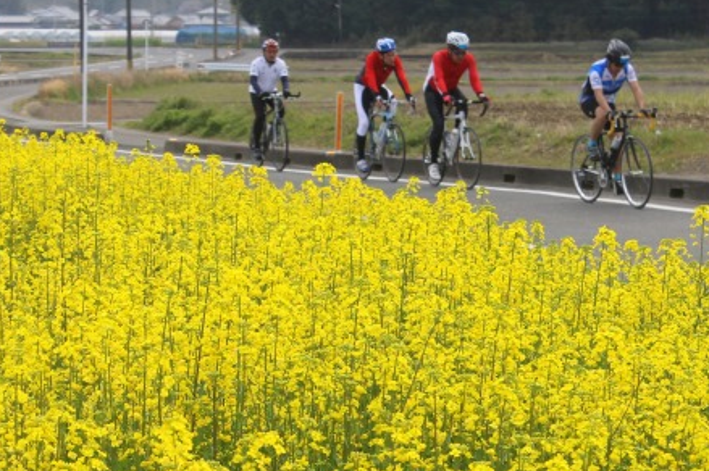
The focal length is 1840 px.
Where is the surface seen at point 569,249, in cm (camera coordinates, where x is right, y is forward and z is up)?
(151, 1293, -10)

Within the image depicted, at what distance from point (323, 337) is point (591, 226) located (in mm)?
8592

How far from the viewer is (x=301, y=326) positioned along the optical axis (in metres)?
9.55

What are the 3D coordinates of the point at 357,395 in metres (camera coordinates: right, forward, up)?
(0.02, 8.87, -0.78)

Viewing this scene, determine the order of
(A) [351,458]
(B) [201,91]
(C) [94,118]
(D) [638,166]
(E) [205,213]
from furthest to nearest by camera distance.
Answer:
(B) [201,91] → (C) [94,118] → (D) [638,166] → (E) [205,213] → (A) [351,458]

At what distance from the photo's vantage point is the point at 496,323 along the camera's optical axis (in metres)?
9.69

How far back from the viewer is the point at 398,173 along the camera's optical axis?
2467 centimetres

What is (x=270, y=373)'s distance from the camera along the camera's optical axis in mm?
9089

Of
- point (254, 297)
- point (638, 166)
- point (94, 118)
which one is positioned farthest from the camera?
point (94, 118)

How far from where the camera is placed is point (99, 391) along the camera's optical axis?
8.93 metres

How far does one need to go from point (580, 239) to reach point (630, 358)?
791 centimetres

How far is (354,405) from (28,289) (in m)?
3.21

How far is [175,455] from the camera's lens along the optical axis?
5.94 m

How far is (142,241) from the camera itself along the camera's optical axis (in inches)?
504

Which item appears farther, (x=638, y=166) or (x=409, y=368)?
(x=638, y=166)

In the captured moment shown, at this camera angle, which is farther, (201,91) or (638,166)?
(201,91)

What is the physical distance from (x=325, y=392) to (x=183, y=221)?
21.6ft

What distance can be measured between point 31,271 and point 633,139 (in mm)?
8786

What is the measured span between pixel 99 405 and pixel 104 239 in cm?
502

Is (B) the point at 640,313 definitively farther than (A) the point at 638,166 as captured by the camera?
No

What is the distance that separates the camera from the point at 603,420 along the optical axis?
7.89m

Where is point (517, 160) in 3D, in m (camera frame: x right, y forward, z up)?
(2.27, 25.66, 1.05)

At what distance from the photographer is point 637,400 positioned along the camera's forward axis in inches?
331
